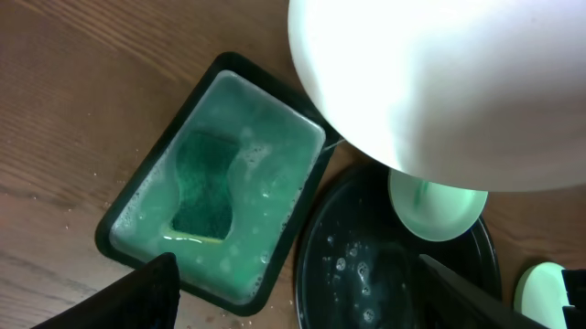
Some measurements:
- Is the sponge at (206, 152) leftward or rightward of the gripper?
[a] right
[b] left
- [b] left
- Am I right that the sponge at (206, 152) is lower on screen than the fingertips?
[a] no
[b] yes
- [a] no
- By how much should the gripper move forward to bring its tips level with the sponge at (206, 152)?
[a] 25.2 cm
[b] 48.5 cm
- [a] 25.2 cm
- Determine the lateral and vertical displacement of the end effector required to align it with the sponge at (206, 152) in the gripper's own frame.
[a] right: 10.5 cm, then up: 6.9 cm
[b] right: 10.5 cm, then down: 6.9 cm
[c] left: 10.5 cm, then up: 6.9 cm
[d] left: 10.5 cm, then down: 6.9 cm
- [d] left: 10.5 cm, then down: 6.9 cm
